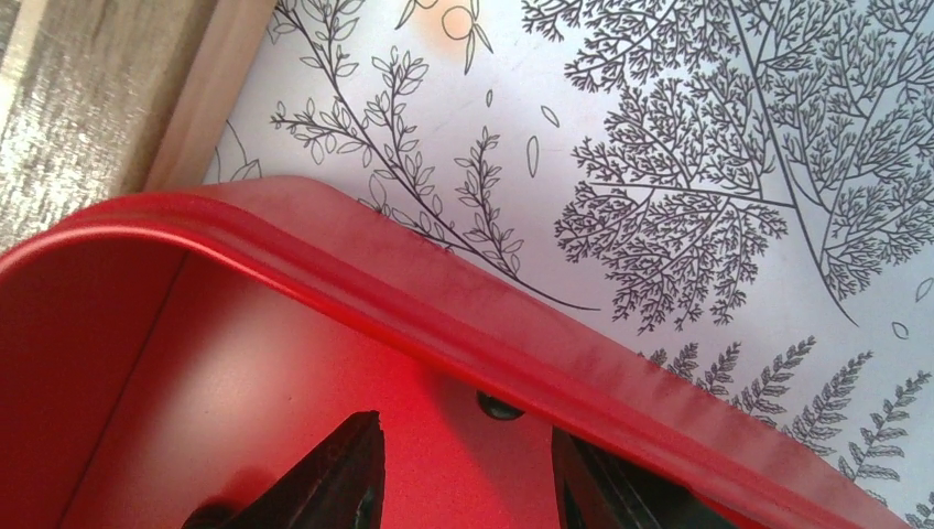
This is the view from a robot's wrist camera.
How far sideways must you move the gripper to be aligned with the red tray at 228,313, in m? left: 0.059 m
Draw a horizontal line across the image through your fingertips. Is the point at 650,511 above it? no
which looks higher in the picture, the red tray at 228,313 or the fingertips the red tray at 228,313
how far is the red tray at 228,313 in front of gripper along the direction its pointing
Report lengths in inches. 0.9 in
